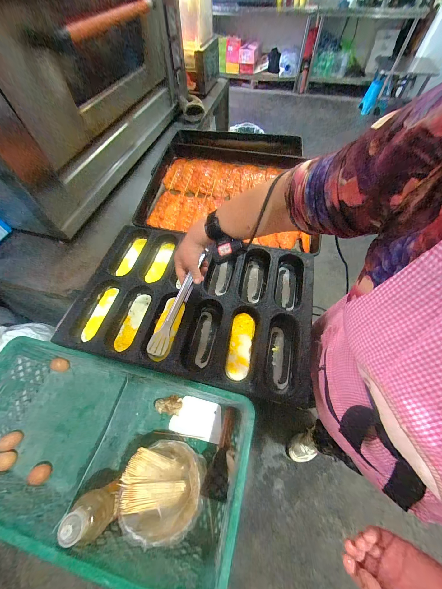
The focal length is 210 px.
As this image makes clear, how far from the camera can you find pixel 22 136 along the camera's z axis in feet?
1.84

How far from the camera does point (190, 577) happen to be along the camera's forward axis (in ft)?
1.26

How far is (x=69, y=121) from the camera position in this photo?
2.485 feet

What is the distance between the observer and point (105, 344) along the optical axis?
0.51 meters

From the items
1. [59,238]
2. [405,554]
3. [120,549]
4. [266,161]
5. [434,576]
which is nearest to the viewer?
[434,576]

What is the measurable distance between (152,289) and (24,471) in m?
0.58

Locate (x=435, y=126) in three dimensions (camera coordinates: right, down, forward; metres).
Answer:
(0.162, -0.127, 0.159)

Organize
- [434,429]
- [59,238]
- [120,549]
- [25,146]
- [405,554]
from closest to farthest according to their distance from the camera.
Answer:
[434,429]
[405,554]
[120,549]
[25,146]
[59,238]

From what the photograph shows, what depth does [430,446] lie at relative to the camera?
0.17 metres

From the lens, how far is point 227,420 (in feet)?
1.94

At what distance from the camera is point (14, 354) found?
563 mm

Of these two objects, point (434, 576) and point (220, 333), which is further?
point (220, 333)

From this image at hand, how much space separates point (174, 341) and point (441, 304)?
46.4cm

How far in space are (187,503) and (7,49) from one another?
1.19 metres

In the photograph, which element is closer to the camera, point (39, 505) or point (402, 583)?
point (402, 583)

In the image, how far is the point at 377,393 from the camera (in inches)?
8.49

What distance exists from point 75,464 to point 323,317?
0.77 m

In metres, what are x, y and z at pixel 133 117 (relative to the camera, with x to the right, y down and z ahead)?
(-0.367, -0.746, 0.899)

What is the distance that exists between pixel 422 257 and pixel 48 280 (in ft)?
2.90

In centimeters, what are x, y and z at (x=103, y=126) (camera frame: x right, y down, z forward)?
(-45.2, -64.8, 82.4)

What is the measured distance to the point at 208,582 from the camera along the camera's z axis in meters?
0.38

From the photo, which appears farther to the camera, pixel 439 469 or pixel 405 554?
pixel 405 554

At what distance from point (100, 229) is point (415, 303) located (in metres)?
0.91
